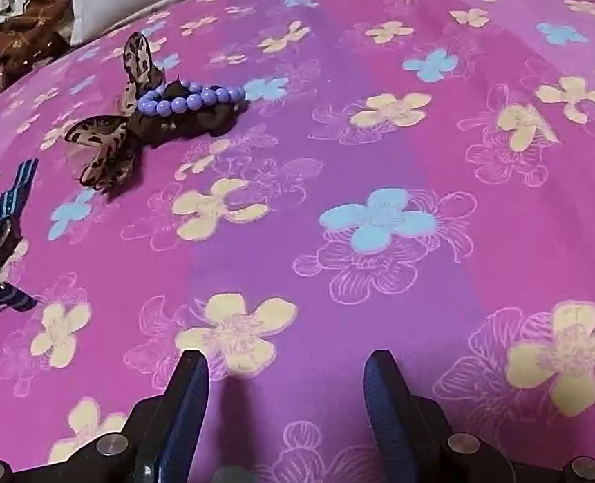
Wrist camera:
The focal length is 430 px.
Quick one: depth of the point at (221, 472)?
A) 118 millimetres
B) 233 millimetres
A) 118 millimetres
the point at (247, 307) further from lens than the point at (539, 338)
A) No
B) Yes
B) Yes
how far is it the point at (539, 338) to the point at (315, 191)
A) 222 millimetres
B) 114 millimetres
B) 114 millimetres
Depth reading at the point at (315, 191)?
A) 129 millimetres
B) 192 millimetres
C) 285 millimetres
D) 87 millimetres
B) 192 millimetres
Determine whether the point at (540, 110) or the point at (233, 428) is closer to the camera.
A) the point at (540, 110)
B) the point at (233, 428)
B) the point at (233, 428)
